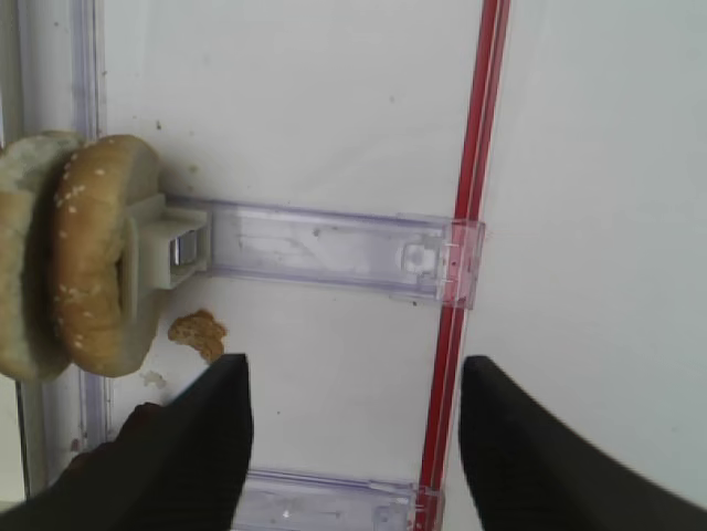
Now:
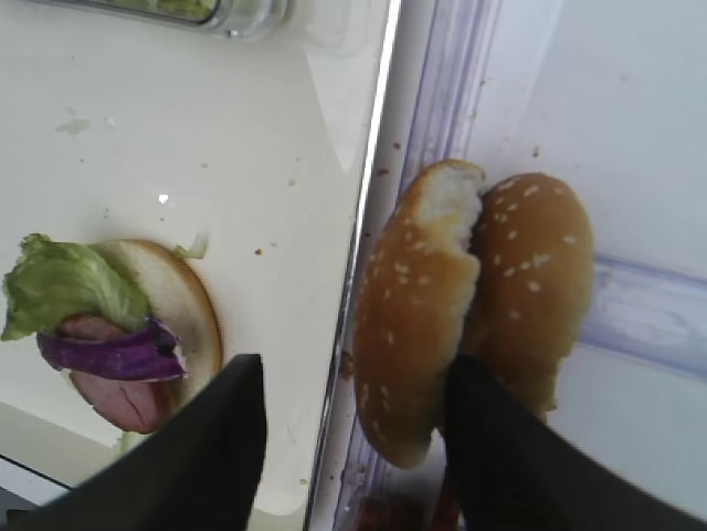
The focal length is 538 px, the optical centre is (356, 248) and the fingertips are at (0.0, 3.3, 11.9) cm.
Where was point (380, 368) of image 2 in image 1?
out of view
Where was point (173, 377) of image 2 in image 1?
out of view
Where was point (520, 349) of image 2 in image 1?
[71, 259]
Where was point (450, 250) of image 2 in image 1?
[5, 188]
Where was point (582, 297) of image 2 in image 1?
[109, 212]
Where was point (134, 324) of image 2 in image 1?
out of view
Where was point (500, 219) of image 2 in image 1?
[67, 167]
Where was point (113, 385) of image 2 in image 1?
out of view
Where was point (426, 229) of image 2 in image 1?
out of view
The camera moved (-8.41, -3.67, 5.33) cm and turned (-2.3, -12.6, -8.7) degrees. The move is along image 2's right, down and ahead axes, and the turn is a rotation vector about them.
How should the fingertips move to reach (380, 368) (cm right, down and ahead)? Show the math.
Match in image 1: out of view, so can't triangulate
Estimated depth ≈ 12.8 cm
Right of the camera = (x - centre x) · depth / focal length = (380 - 356) · 12.8 / 538 = 0.6 cm
Down from the camera = (y - centre y) · depth / focal length = (368 - 248) · 12.8 / 538 = 2.9 cm
Offset = (right, down, depth) - fingertips = (0.6, 2.9, 12.8) - (0.0, 3.3, 11.9) = (0.6, -0.4, 0.9) cm
Would closing now pinch that exact spot? maybe
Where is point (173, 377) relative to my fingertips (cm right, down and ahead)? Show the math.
Match in image 1: out of view, so can't triangulate
Estimated depth ≈ 21.3 cm
Right of the camera = (x - centre x) · depth / focal length = (173 - 356) · 21.3 / 538 = -7.2 cm
Down from the camera = (y - centre y) · depth / focal length = (377 - 248) · 21.3 / 538 = 5.1 cm
Offset = (right, down, depth) - fingertips = (-7.2, 5.1, 21.3) - (0.0, 3.3, 11.9) = (-7.2, 1.8, 9.4) cm
Would closing now pinch that exact spot? no
